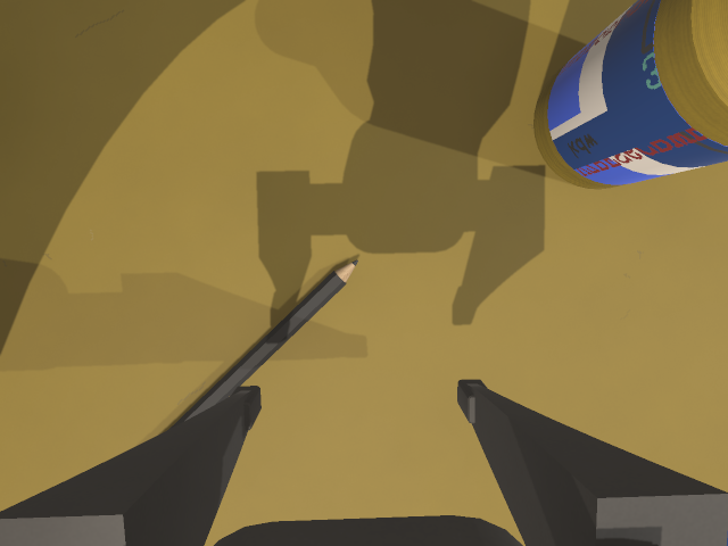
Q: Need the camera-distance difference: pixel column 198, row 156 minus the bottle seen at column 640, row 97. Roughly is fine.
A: Around 7 centimeters.
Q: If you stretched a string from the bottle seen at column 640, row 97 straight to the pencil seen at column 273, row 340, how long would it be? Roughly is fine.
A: Around 16 centimeters.
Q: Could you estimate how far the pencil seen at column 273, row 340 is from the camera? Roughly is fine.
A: Around 20 centimeters.
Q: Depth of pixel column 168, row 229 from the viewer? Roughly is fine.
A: Around 20 centimeters.
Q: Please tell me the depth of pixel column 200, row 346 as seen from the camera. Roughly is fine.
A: Around 20 centimeters.
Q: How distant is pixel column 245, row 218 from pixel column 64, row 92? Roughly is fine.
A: Around 10 centimeters.
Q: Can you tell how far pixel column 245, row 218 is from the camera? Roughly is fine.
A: Around 20 centimeters.
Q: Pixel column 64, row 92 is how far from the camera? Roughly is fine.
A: Around 20 centimeters.
